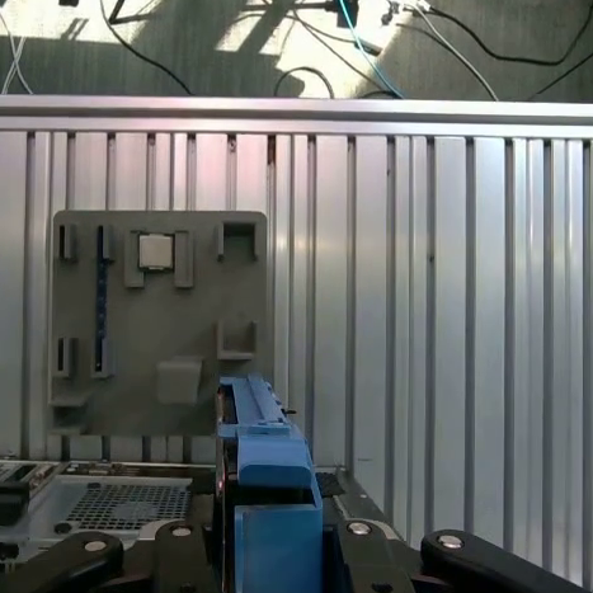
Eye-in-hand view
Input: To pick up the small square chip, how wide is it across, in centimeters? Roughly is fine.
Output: 3 cm.
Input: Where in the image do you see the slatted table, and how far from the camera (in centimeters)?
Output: 436,283, 50 cm
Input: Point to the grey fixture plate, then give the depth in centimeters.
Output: 201,310, 49 cm
